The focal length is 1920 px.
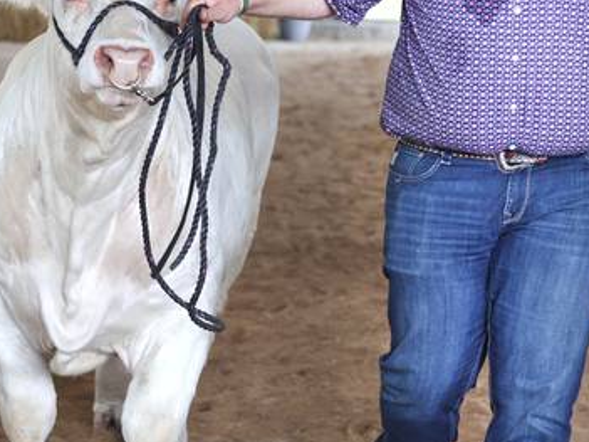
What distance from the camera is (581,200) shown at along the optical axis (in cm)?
413

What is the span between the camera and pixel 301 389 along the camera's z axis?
6.17 metres

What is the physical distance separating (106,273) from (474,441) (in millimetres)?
1589

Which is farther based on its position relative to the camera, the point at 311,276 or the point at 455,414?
the point at 311,276

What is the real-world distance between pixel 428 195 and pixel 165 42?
0.67 meters

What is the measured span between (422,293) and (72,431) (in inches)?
71.0

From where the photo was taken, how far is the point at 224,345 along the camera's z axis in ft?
22.0

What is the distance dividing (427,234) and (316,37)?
1293cm

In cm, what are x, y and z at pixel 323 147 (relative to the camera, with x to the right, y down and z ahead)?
(16, -42, 1103)

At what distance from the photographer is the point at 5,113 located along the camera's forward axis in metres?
4.67

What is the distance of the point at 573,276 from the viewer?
412cm

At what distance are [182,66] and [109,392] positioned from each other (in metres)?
1.58

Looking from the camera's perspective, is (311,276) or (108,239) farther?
(311,276)

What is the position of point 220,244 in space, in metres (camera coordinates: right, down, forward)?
(-0.19, 0.06, 4.88)

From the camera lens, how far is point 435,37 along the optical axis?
4100 mm

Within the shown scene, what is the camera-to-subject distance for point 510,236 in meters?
4.17

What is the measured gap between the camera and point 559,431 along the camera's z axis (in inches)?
164

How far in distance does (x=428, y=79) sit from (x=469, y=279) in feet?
1.47

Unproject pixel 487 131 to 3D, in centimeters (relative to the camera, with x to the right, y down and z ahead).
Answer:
(41, -19, 404)

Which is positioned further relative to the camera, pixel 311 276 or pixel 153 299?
pixel 311 276

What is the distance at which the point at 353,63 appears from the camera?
14875 mm
